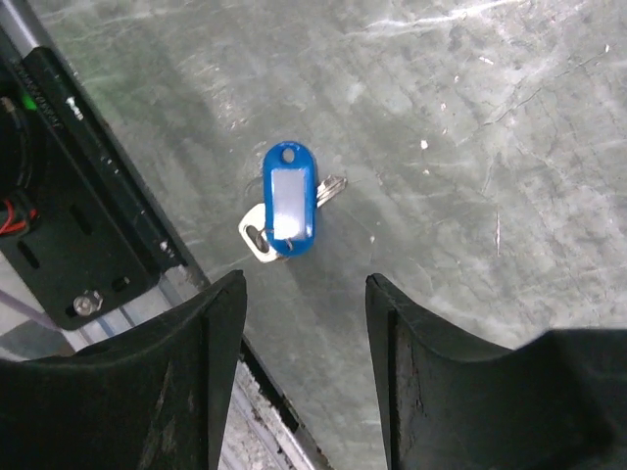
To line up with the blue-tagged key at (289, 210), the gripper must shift left.
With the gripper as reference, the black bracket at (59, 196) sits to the left.
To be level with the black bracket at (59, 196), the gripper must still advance 1.8 inches.
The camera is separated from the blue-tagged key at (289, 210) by 6.4 inches.
